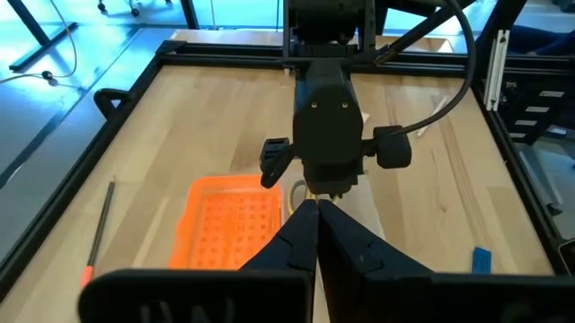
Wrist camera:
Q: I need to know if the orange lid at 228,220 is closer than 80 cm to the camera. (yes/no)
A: yes
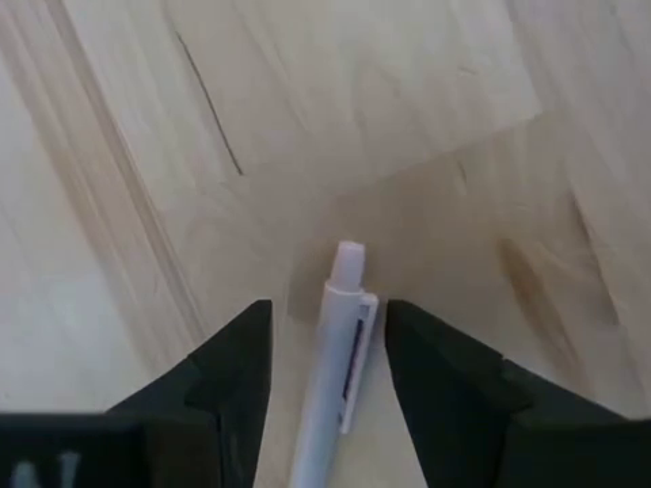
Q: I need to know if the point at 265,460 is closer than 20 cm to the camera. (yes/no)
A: yes
